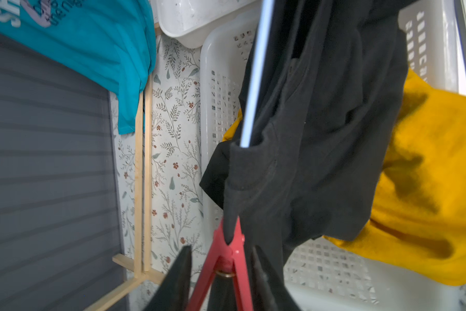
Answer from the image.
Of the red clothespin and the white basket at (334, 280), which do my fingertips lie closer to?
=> The red clothespin
